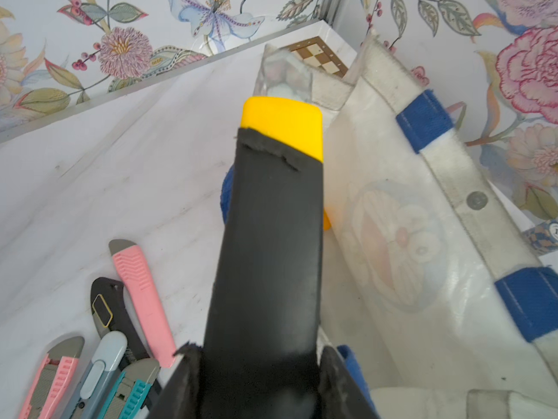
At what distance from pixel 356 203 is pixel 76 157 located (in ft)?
1.30

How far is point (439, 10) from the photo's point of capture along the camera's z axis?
52.2cm

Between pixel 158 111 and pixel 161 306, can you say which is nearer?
pixel 161 306

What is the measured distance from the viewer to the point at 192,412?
7.9 centimetres

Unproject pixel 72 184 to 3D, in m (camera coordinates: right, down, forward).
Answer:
(-0.290, -0.033, 0.389)

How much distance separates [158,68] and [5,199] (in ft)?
1.01

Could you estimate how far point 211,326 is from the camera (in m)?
0.08

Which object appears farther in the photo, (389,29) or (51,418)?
(389,29)

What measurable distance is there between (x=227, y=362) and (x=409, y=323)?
24.4 cm

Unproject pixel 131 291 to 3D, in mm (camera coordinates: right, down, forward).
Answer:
(-177, 91, 341)

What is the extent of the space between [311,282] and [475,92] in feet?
2.02

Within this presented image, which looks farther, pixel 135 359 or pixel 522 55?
pixel 522 55

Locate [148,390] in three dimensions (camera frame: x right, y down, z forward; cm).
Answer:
(-13.6, 17.5, 29.7)

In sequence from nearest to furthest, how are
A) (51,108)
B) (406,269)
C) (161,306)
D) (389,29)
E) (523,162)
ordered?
(406,269)
(161,306)
(51,108)
(523,162)
(389,29)

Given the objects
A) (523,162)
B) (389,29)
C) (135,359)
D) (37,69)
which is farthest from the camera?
(389,29)

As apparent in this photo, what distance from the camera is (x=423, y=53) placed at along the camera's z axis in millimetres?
576

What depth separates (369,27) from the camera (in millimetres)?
635

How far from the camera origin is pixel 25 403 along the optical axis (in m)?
0.28

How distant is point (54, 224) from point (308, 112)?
40.9 centimetres

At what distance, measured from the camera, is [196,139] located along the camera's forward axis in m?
0.46

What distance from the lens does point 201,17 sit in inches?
19.94

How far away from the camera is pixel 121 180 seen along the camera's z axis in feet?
1.33

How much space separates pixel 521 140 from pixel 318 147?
59.8 centimetres
